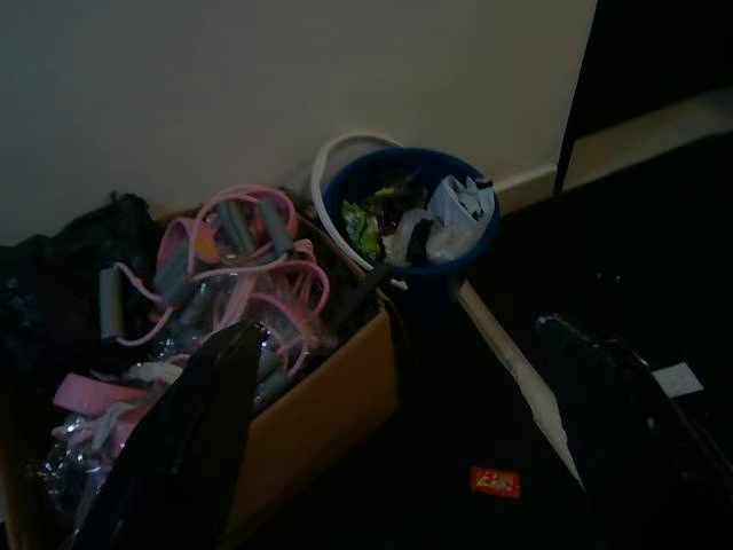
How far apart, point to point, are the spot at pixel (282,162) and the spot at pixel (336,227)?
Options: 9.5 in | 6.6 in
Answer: 6.6 in
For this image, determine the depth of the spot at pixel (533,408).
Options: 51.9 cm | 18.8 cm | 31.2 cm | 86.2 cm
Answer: 86.2 cm
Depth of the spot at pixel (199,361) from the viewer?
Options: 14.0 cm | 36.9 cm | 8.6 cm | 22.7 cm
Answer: 8.6 cm
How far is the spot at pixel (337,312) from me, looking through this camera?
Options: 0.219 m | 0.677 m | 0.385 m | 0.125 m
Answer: 0.677 m
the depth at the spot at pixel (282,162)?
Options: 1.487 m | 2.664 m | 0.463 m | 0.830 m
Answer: 0.830 m
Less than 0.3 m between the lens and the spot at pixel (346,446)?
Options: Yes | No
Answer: No
